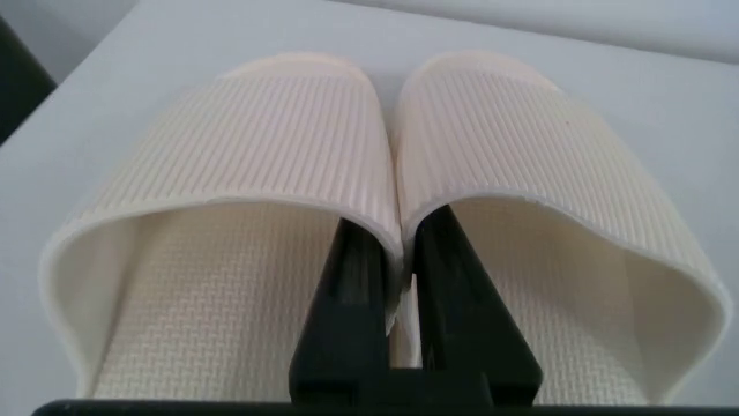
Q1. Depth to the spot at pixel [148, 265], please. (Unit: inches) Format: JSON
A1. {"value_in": 5.6}

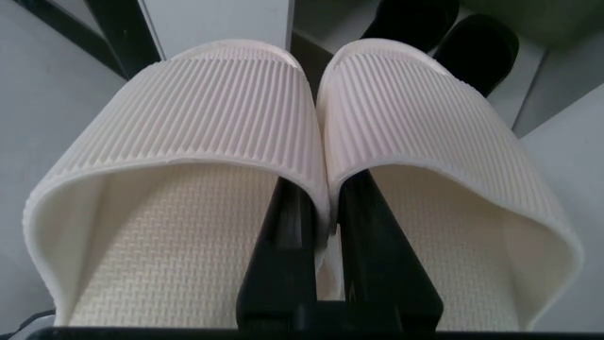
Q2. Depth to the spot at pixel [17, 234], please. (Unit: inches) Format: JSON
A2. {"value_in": 23.8}

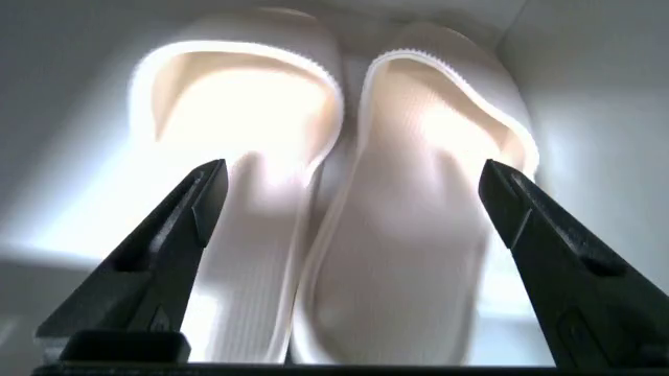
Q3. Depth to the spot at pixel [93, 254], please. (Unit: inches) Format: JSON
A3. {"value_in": 7.5}

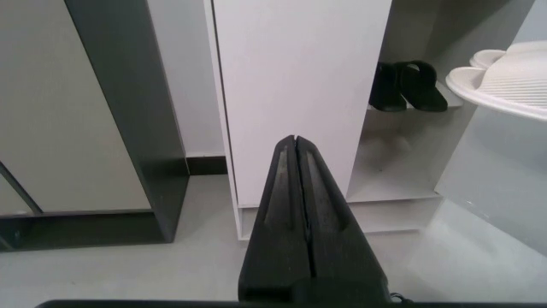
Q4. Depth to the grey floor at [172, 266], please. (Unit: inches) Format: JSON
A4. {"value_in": 24.5}

